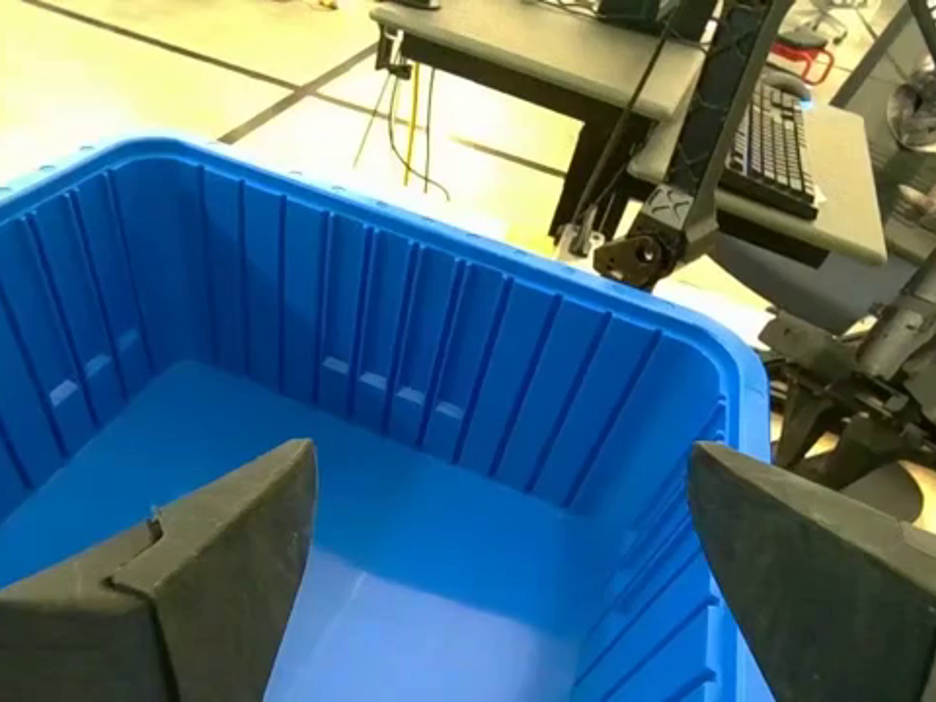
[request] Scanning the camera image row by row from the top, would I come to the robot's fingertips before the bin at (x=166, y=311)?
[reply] No.
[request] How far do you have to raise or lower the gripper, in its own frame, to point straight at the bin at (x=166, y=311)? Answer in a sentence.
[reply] For the arm to point straight at the bin at (x=166, y=311), its up/down shift in the gripper frame is 7.9cm down.
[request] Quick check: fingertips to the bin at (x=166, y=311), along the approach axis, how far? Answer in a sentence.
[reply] The gripper's remaining advance to be level with the bin at (x=166, y=311) is 37.7cm.
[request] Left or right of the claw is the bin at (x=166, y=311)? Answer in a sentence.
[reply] The bin at (x=166, y=311) is positioned to the gripper's left.
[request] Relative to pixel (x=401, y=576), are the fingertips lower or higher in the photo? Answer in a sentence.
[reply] The fingertips are higher in the photo.
